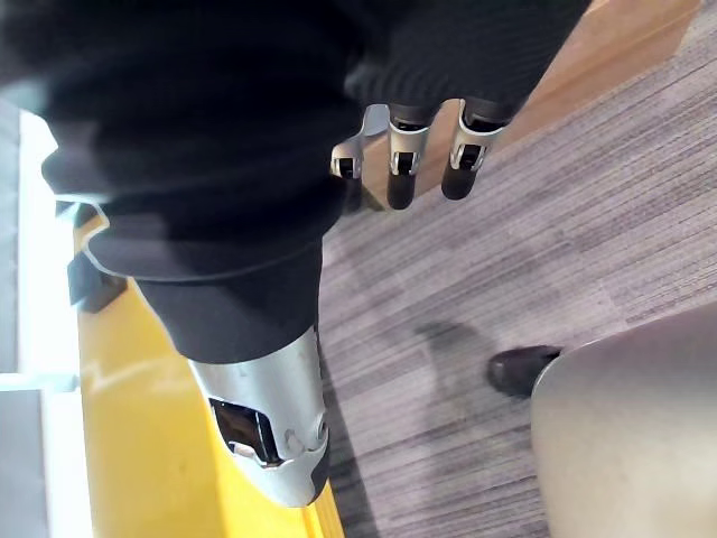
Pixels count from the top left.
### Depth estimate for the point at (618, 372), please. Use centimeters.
about 14.7 centimeters

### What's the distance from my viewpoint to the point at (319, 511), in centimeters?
about 43.3 centimeters

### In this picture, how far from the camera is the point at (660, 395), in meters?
about 0.126 meters

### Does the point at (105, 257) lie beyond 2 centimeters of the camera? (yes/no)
yes

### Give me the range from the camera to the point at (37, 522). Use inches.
about 29.6 inches

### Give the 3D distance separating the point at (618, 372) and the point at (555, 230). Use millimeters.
about 492 millimeters

